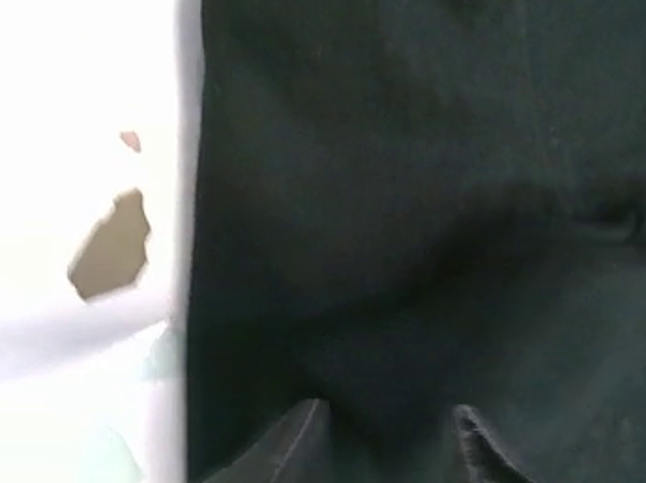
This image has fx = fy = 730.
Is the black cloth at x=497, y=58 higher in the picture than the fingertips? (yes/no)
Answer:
yes
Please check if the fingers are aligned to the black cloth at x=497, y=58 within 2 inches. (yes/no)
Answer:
yes
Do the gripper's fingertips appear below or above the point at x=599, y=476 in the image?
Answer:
above
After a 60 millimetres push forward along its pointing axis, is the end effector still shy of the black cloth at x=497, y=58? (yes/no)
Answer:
yes
